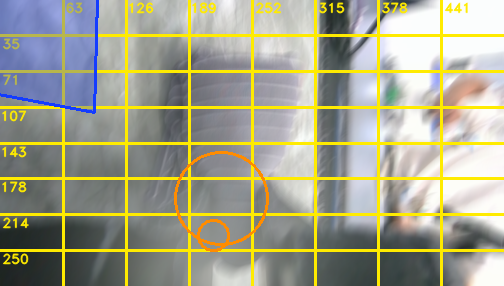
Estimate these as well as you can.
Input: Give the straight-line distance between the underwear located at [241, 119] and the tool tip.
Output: 4.7 cm
